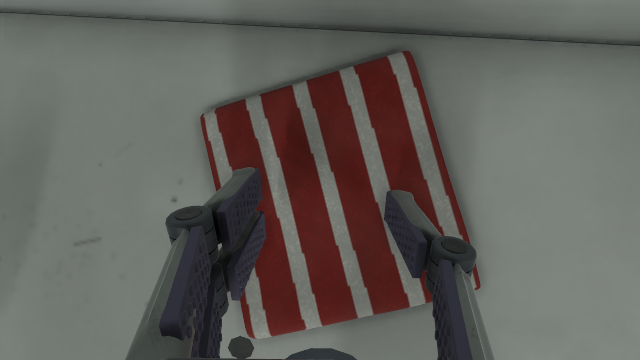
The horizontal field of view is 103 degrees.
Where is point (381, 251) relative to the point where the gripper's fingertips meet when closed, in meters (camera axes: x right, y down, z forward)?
(0.038, 0.026, 0.034)

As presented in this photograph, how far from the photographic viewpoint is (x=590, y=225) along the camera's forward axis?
0.16 meters

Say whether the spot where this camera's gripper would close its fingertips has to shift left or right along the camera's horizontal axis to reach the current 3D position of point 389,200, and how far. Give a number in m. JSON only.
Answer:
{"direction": "right", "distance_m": 0.035}

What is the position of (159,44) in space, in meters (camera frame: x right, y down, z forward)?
(-0.124, -0.105, 0.198)

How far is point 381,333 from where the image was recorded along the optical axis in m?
0.17

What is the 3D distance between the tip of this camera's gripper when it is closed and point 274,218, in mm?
55

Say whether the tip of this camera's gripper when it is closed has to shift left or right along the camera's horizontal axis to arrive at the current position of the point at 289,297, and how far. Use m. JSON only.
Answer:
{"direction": "left", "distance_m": 0.022}

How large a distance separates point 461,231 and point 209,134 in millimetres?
178

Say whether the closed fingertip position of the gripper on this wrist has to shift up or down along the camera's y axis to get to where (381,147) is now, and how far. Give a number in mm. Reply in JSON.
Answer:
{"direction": "up", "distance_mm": 41}

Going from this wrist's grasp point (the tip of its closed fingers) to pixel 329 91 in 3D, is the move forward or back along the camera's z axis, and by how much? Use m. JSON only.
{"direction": "forward", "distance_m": 0.041}

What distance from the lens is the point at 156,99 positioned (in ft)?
0.64

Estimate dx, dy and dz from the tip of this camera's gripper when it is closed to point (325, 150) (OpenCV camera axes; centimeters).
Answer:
(0.2, -4.0, 4.2)

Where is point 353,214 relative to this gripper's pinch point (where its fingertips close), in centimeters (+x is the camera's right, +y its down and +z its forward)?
(2.0, 0.3, 3.8)

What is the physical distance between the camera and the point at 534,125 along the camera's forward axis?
0.17m

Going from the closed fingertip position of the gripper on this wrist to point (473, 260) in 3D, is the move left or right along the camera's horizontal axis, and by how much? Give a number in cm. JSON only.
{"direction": "right", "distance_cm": 5.0}

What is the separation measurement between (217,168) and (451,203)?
15.6 cm

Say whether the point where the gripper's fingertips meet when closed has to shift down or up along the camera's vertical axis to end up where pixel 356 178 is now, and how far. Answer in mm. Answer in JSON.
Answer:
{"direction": "up", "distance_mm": 21}

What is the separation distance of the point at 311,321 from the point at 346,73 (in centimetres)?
16.3

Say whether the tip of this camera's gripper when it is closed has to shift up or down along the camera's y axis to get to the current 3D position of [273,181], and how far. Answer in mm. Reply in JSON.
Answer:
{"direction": "up", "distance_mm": 19}

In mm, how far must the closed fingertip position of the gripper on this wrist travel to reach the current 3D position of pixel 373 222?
50
